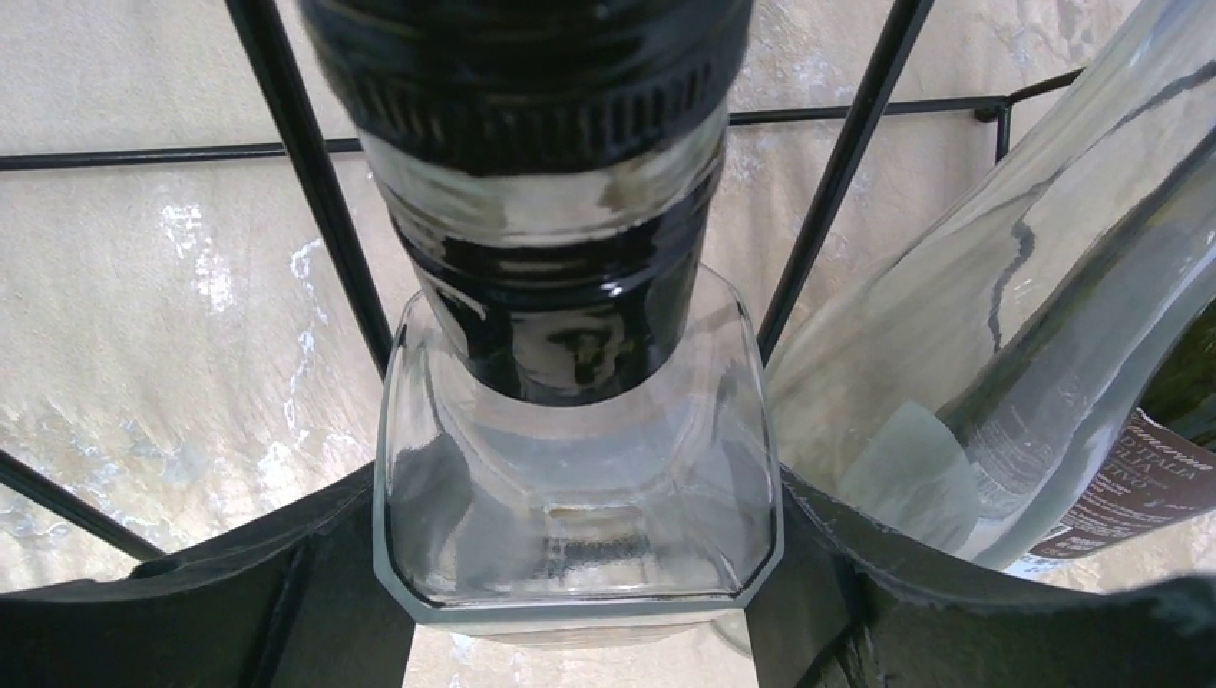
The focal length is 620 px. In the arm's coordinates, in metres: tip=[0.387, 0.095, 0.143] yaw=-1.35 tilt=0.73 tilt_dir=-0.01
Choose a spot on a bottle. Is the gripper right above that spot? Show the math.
Bottle: pixel (575, 526)
Going straight down, the gripper lands at: (585, 449)
Gap right in the image ≈ -0.010 m
Gap up in the image ≈ 0.003 m
Image right, in the arm's axes = (cos(yaw), sin(yaw)) = (cos(-1.35), sin(-1.35)) = (0.219, -0.976)
Image up, in the arm's axes = (-sin(yaw), cos(yaw)) = (0.976, 0.219)
Move = gap right · image right + gap up · image up = -0.010 · (0.219, -0.976) + 0.003 · (0.976, 0.219) = (0.001, 0.010) m
Goal = tip + move = (0.387, 0.095) + (0.001, 0.010) = (0.388, 0.105) m
Distance to move = √(0.001² + 0.010²) = 0.010 m
Lined up (within 0.02 m)? 0.010 < 0.02, so yes
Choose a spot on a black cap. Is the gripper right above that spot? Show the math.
Black cap: pixel (508, 86)
Going straight down, the gripper lands at: (585, 449)
Gap right in the image ≈ -0.021 m
Gap up in the image ≈ 0.058 m
Image right, in the arm's axes = (cos(yaw), sin(yaw)) = (cos(-1.35), sin(-1.35)) = (0.219, -0.976)
Image up, in the arm's axes = (-sin(yaw), cos(yaw)) = (0.976, 0.219)
Move = gap right · image right + gap up · image up = -0.021 · (0.219, -0.976) + 0.058 · (0.976, 0.219) = (0.052, 0.033) m
Goal = tip + move = (0.387, 0.095) + (0.052, 0.033) = (0.439, 0.128) m
Distance to move = √(0.052² + 0.033²) = 0.062 m
Lined up (within 0.02 m)? 0.062 ≥ 0.02, so no
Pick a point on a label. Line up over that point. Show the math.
Label: pixel (1150, 490)
Going straight down, the gripper lands at: (585, 449)
Gap right in the image ≈ 0.152 m
Gap up in the image ≈ -0.015 m
Image right, in the arm's axes = (cos(yaw), sin(yaw)) = (cos(-1.35), sin(-1.35)) = (0.219, -0.976)
Image up, in the arm's axes = (-sin(yaw), cos(yaw)) = (0.976, 0.219)
Move = gap right · image right + gap up · image up = 0.152 · (0.219, -0.976) + (-0.015) · (0.976, 0.219) = (0.019, -0.152) m
Goal = tip + move = (0.387, 0.095) + (0.019, -0.152) = (0.406, -0.057) m
Distance to move = √(0.019² + (-0.152)²) = 0.153 m
Lined up to begin with (within 0.02 m)? 0.153 ≥ 0.02, so no
